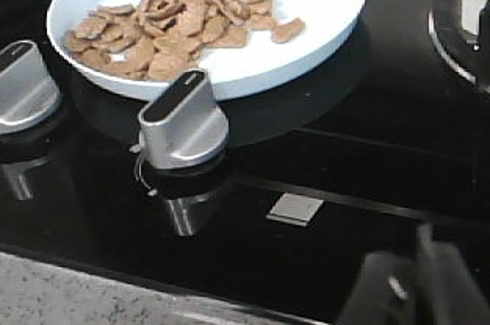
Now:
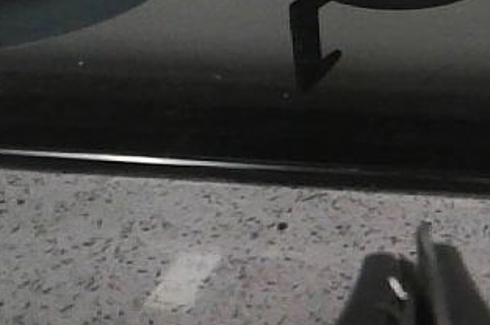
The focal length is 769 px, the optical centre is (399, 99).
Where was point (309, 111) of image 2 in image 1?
out of view
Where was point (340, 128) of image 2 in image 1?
out of view
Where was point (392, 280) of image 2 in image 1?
on the gripper
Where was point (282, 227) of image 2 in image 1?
out of view
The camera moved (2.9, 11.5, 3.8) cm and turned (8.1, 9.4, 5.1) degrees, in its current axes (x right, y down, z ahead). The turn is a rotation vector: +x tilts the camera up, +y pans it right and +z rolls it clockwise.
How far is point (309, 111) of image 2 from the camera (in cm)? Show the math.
Match in image 1: out of view, so can't triangulate
Depth by eye ≈ 26.1 cm
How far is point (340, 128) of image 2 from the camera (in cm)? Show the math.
Match in image 1: out of view, so can't triangulate
Depth by eye ≈ 25.2 cm
